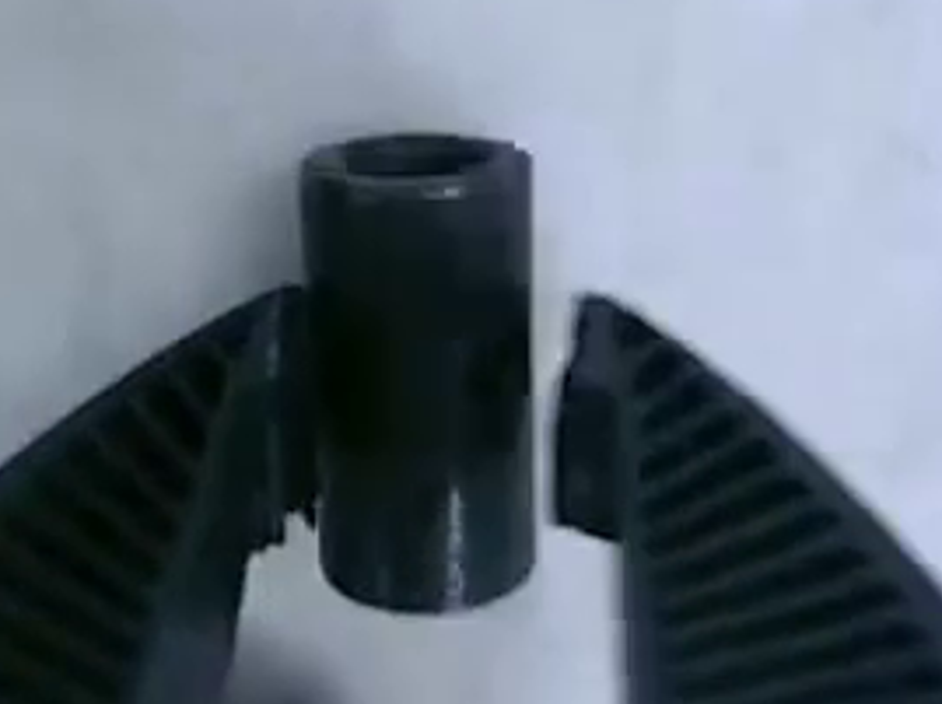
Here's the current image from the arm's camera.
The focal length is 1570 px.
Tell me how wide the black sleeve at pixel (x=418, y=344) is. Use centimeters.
1.7 centimeters
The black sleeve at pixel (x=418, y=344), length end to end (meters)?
0.037 meters
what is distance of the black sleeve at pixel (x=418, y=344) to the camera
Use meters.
0.118 meters
